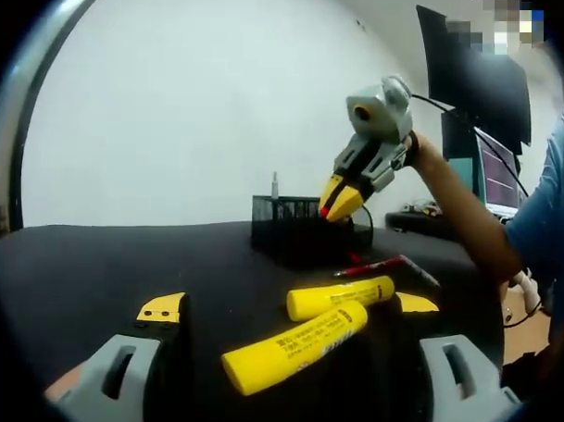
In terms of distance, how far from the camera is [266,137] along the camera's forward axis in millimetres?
670

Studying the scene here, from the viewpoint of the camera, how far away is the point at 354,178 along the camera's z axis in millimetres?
239

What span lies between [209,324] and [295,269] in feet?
0.523

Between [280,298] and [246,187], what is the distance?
51.1cm

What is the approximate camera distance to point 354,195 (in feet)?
0.674

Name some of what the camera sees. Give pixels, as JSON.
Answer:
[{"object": "black table", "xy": [98, 266]}, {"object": "black mesh holder", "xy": [289, 224]}]

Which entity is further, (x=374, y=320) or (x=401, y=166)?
(x=401, y=166)

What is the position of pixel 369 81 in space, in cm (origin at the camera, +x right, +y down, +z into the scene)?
(55.4, -83.7, 97.1)

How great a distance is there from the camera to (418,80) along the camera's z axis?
53.39 inches

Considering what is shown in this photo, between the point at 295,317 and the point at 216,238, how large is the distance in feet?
1.067

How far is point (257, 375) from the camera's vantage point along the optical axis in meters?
0.072

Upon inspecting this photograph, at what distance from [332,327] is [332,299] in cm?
4.3

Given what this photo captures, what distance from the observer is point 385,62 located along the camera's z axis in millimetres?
1082

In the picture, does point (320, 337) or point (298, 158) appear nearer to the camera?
point (320, 337)

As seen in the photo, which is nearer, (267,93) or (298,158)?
(267,93)

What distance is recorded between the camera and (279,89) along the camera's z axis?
0.666 metres

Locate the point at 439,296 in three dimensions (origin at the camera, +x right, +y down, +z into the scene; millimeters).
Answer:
(182, 100, 156)

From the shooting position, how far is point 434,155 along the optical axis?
229 millimetres
